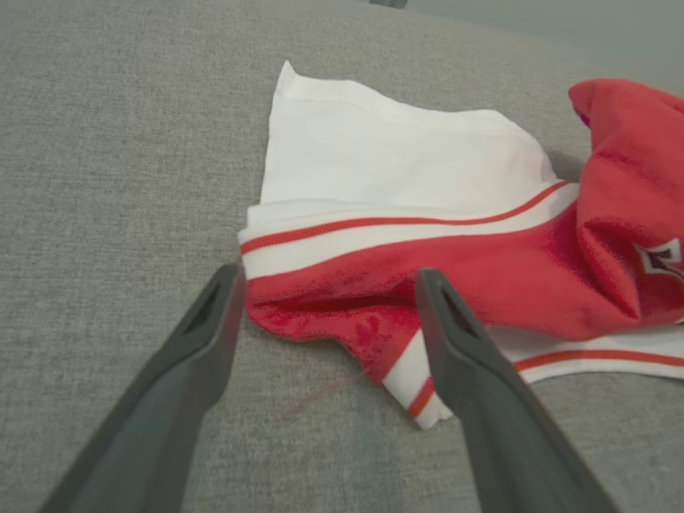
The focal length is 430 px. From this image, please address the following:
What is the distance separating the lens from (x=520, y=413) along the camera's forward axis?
69 mm

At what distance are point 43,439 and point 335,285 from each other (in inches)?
3.30

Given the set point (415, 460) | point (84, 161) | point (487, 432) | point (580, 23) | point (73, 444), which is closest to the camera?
point (487, 432)

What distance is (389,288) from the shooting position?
0.126 m

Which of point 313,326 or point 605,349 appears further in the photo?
point 605,349

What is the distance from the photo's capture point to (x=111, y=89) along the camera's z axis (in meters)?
0.173

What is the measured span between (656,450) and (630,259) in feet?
0.210

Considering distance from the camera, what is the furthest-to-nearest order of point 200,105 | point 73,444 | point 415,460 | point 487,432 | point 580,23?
point 580,23, point 200,105, point 415,460, point 73,444, point 487,432

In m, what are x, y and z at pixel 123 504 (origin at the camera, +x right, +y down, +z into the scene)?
(-0.030, 0.034, 0.056)

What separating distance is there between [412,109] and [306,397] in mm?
153

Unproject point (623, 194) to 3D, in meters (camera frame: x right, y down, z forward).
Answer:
(0.090, -0.020, 0.139)

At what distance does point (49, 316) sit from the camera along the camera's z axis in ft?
0.370

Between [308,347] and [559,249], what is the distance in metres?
0.092

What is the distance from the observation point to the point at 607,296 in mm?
135

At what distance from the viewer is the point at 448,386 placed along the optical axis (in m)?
0.084

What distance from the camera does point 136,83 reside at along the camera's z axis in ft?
0.587

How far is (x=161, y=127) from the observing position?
0.544 feet

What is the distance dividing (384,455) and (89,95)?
0.175 metres

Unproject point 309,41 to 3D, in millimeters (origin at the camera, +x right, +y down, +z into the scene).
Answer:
(-19, -124, 244)

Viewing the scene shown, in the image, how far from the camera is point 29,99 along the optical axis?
15.9 cm

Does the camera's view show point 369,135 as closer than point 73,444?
No

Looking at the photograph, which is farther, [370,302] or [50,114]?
[50,114]

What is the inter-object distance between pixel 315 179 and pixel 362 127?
0.044 meters
